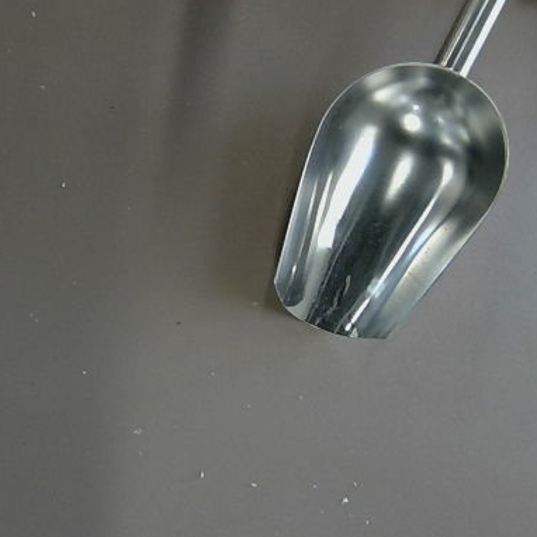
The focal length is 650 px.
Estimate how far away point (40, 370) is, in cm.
34.8
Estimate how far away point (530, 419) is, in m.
0.364
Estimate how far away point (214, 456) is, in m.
0.353
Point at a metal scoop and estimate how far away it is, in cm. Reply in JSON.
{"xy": [405, 169], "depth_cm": 33.4}
